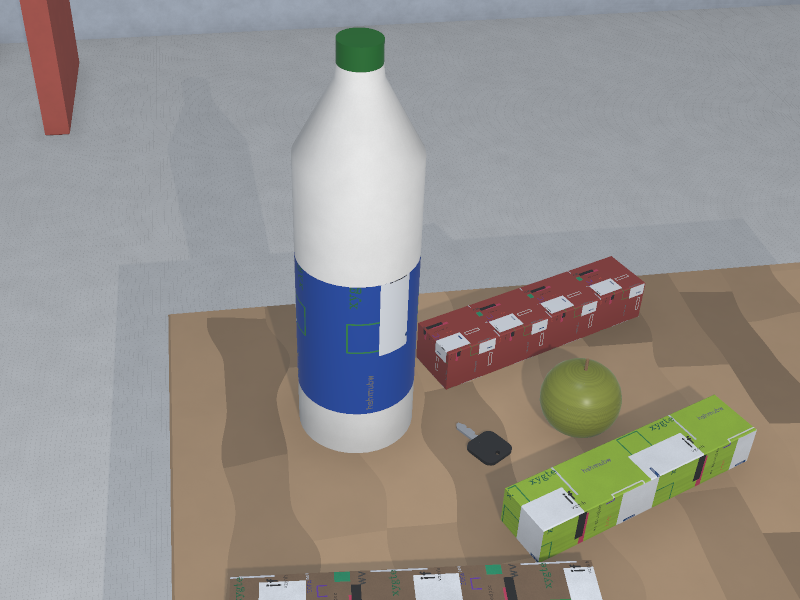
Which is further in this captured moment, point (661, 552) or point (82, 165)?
point (82, 165)

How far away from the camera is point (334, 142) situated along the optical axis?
0.652 metres

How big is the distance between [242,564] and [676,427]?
1.074 feet

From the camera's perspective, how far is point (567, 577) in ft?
2.267

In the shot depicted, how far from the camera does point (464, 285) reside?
212.7 cm

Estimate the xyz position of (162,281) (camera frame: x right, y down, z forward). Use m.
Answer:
(-0.471, -0.037, 2.104)

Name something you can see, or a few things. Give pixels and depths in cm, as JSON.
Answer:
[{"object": "key", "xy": [486, 445], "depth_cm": 80.1}]

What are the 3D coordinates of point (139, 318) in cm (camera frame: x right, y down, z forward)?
(-49.4, 3.5, 200.8)

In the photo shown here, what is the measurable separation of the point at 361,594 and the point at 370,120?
0.980ft

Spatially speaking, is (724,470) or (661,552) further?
(724,470)

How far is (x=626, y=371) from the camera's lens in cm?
87.9

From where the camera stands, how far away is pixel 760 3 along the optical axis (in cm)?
335.9

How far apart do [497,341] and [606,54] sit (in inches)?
92.83

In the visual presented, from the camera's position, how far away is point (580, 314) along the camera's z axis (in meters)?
0.892

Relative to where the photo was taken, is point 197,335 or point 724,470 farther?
point 197,335

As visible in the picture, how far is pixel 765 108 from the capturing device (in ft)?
9.173

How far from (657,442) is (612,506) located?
6.7cm

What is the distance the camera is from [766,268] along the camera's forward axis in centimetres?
100.5
